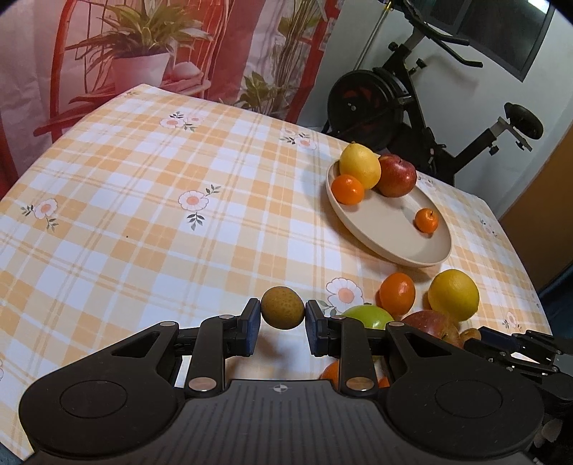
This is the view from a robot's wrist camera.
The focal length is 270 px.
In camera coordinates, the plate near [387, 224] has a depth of 0.326 meters.
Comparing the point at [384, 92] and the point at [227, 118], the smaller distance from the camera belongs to the point at [227, 118].
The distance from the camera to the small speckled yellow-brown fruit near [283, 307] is 0.148 meters.
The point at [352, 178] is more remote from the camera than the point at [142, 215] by 0.077 meters.
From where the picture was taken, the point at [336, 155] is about 0.414 meters away.
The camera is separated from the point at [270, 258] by 0.243 meters.
